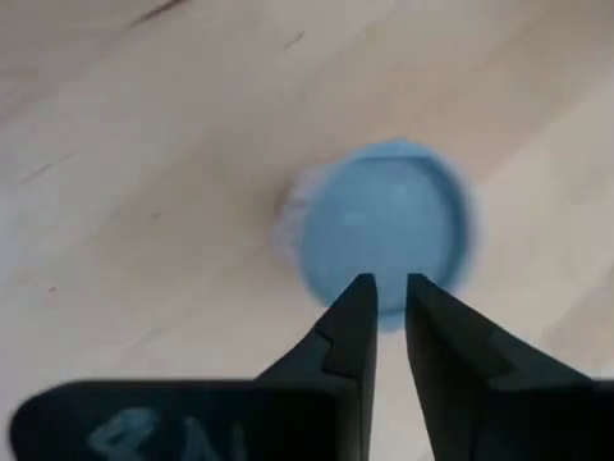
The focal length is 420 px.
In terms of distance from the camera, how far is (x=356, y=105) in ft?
0.609

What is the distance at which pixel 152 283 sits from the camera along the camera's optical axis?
176 mm

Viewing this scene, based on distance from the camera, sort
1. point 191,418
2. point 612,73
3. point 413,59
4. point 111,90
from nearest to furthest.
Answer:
1. point 191,418
2. point 111,90
3. point 413,59
4. point 612,73

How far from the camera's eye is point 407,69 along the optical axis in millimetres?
189

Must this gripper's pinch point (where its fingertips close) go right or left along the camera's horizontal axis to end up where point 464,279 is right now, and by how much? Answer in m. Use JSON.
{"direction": "right", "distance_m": 0.060}

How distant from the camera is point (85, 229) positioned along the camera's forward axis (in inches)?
6.66

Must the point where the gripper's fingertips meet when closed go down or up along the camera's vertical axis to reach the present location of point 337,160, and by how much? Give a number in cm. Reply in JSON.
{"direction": "up", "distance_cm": 4.9}

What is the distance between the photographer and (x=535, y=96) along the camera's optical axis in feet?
0.668

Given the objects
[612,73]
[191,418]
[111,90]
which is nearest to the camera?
[191,418]

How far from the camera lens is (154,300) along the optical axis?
17.6 cm

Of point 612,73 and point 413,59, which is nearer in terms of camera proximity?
point 413,59

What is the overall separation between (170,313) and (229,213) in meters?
0.048

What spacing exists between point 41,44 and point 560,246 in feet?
0.838

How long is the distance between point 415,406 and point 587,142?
170mm

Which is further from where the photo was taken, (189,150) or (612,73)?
(612,73)

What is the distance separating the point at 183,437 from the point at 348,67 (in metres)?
0.175

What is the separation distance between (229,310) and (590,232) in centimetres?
19.9

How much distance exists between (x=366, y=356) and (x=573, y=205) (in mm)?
205

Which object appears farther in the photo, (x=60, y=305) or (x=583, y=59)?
(x=583, y=59)

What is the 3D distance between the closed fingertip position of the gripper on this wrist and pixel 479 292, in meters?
0.121

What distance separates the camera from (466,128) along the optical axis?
0.647ft

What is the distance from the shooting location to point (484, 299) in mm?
208

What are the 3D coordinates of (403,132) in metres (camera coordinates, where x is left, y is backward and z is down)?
(-0.046, -0.191, -0.046)

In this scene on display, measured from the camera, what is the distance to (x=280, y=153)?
0.594 feet

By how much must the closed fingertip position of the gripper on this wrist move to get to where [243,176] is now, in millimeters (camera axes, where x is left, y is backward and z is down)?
(47, -71, -41)

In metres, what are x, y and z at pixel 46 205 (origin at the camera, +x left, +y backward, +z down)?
(0.098, -0.166, -0.010)

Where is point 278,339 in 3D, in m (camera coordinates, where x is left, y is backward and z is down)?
(0.012, -0.188, 0.049)
